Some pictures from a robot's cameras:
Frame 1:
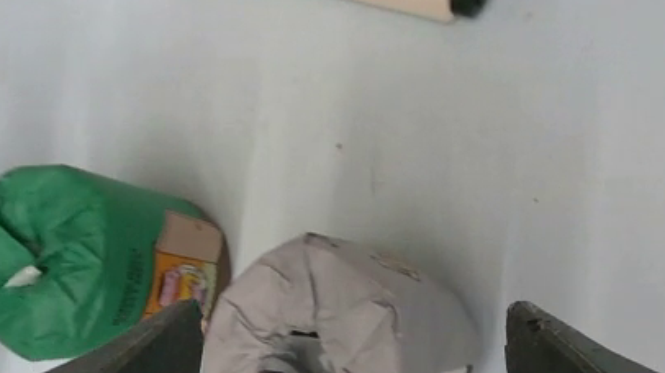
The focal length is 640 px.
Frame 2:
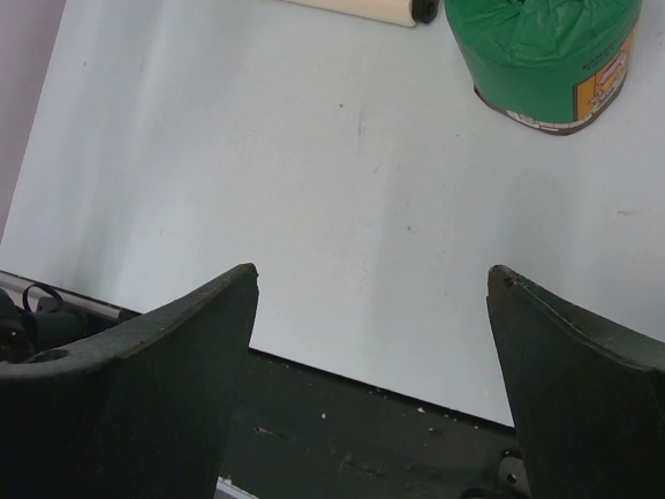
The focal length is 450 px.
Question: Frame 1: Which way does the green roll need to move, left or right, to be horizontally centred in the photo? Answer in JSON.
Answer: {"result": "right"}

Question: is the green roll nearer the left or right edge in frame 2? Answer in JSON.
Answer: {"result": "right"}

